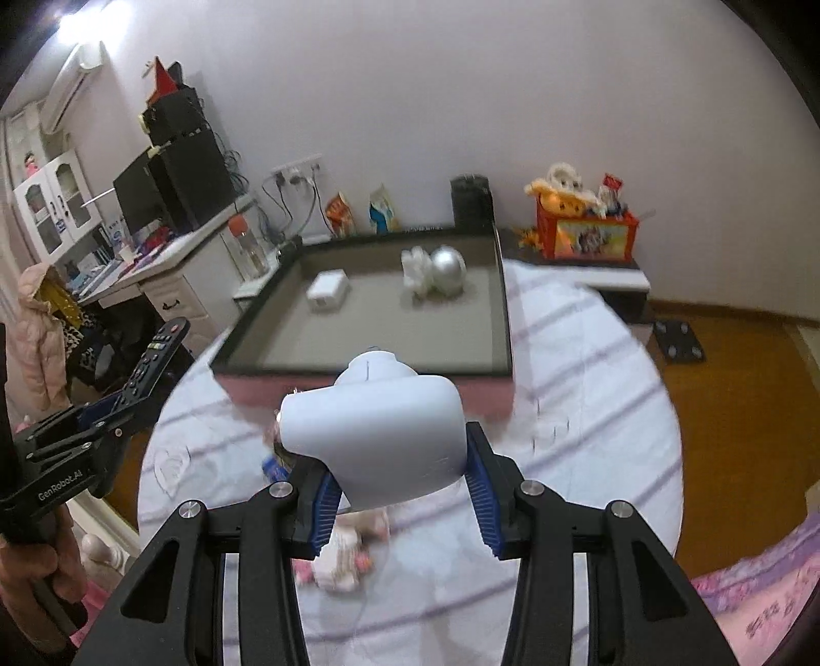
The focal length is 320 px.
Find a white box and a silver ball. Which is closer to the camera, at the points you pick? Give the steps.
White box: at (328, 290), depth: about 37.3 cm
Silver ball: at (449, 269), depth: about 33.2 cm
Compare the depths: 33.2 < 37.3
Closer to the camera: silver ball
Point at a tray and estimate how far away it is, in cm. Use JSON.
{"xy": [505, 328], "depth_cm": 23.6}
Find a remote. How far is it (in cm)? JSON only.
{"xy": [149, 364], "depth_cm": 16.7}
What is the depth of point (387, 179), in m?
1.047
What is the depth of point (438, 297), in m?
0.357
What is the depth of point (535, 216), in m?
1.033
